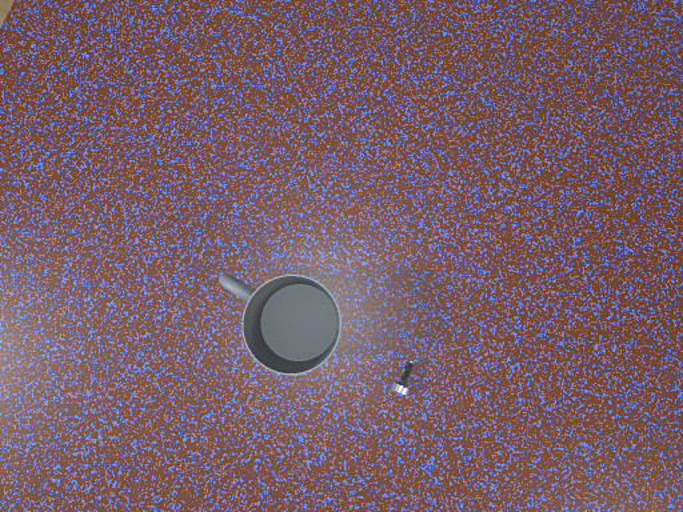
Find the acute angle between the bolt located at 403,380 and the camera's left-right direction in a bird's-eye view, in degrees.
66
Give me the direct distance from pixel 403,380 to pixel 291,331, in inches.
4
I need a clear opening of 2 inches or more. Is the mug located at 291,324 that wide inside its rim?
yes
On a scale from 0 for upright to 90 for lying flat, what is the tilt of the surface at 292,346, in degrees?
90
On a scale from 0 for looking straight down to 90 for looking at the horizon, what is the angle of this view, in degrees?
7
